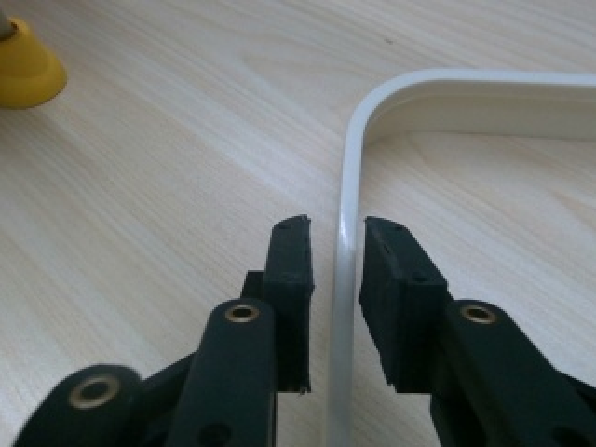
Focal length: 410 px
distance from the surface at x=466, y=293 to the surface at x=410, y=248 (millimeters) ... 70
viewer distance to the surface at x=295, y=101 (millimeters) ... 190
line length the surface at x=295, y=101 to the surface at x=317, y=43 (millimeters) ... 45
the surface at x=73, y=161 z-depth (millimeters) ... 174
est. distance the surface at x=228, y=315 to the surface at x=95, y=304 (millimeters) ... 93
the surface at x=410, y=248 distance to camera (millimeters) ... 82
